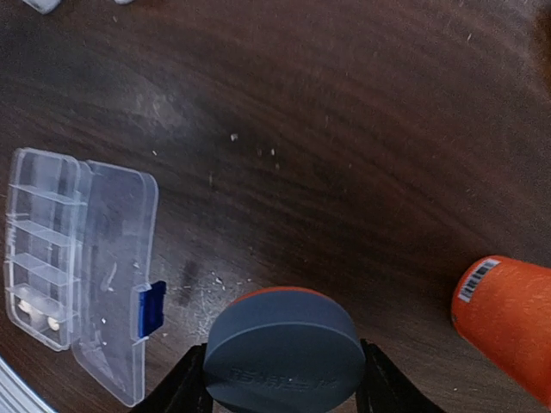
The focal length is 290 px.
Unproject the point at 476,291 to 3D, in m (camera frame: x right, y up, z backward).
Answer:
(0.099, -0.044, -0.120)

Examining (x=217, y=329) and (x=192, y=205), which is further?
(x=192, y=205)

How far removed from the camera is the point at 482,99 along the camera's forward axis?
13.9 centimetres

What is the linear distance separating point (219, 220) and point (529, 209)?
7.42 inches

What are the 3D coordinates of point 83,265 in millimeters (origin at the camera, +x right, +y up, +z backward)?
(-122, -38, -150)

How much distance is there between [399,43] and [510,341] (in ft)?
0.53

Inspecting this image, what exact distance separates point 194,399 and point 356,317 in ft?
0.34

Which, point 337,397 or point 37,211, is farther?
point 37,211

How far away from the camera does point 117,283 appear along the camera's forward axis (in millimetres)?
152

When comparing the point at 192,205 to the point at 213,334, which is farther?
the point at 192,205

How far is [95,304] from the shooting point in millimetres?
152

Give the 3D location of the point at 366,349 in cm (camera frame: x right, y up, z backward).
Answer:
(2.8, -4.7, -8.4)

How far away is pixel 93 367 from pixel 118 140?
0.514 ft

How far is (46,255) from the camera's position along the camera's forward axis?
15.2 centimetres

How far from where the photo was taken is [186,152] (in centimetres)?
15.0

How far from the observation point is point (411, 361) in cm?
14.2

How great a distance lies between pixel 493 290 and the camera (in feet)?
0.35

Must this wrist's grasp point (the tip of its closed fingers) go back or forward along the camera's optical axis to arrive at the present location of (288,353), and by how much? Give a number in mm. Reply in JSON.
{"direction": "back", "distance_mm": 21}

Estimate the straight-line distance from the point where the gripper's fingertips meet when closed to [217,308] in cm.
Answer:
6.7

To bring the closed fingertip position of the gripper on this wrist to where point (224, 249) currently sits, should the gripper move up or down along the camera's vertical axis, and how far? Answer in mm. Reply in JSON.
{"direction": "up", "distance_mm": 31}

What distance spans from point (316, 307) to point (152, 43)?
174mm

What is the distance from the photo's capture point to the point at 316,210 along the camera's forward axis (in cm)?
14.6

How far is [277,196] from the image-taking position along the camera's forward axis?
147 millimetres

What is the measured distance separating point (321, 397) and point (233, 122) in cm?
13.1

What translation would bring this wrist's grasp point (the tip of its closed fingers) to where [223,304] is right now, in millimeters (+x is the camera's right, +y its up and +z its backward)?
(-32, 1, -57)
